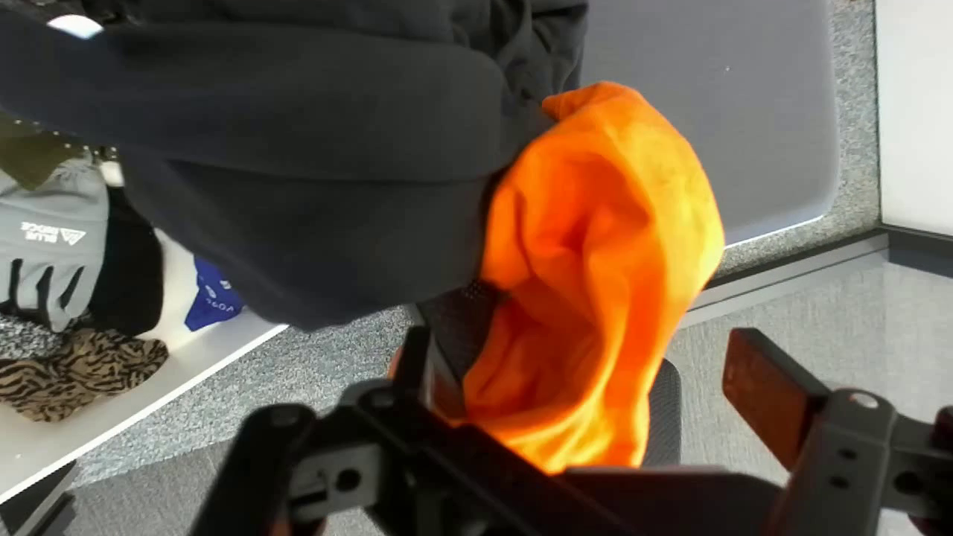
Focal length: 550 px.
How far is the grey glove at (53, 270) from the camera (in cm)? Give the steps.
Real size ≈ 16.4 cm
Opposite edges: (53, 170), (53, 330)
Size in pixels = 330 - 170 = 160 px
Depth = focal length * real size / size in pixels = 550 * 16.4 / 160 = 56.4 cm
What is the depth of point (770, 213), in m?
0.66
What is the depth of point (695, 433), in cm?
165.3
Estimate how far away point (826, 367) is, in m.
1.69
